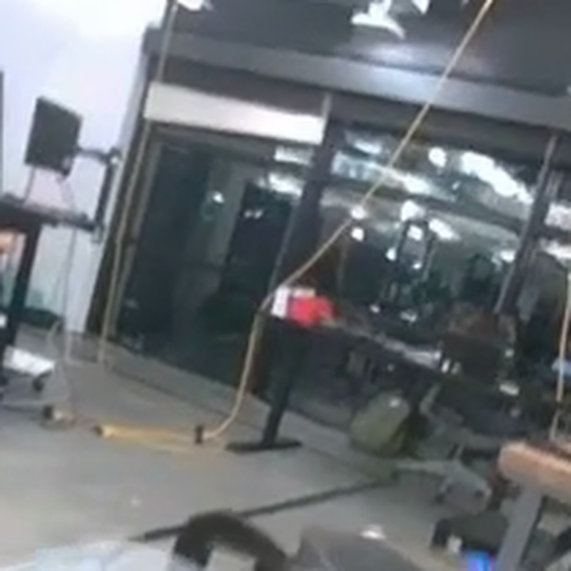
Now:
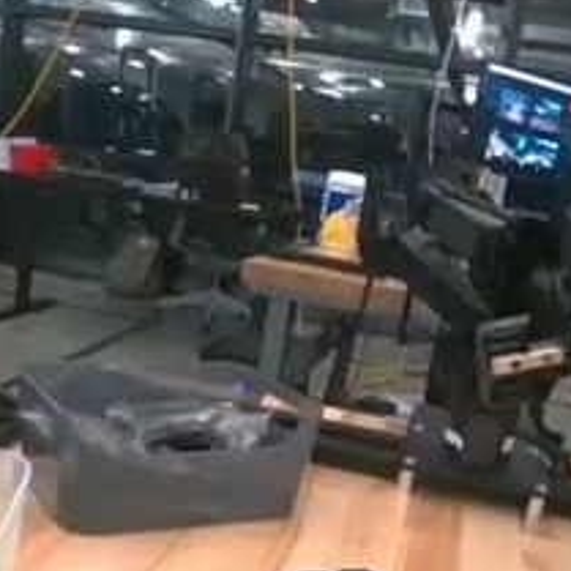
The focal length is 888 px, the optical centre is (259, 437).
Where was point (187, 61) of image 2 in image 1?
[465, 239]
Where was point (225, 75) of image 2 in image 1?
[501, 257]
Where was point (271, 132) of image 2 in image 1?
[536, 317]
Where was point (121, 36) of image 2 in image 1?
[407, 209]
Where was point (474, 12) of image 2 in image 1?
out of view
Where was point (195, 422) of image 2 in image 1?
out of view
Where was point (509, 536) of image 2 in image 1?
out of view
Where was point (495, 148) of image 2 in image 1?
out of view
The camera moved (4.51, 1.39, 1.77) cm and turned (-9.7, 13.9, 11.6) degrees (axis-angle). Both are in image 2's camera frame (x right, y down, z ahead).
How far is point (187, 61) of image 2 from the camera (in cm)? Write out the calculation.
Same point in image 1: (465, 239)
Lens distortion: small
With the camera's turn undone = (465, 239) rotated by (9.7, -13.9, -11.6) degrees = (191, 62)
Shift in x = 191 - 187 = 4 px, too small to triangulate
Depth by eye ≈ 403.0 cm
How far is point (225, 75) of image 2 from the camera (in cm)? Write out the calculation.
Same point in image 1: (501, 257)
Lens distortion: small
With the camera's turn undone = (501, 257) rotated by (9.7, -13.9, -11.6) degrees = (231, 77)
Shift in x = 231 - 225 = 6 px, too small to triangulate
Depth by eye ≈ 400.1 cm
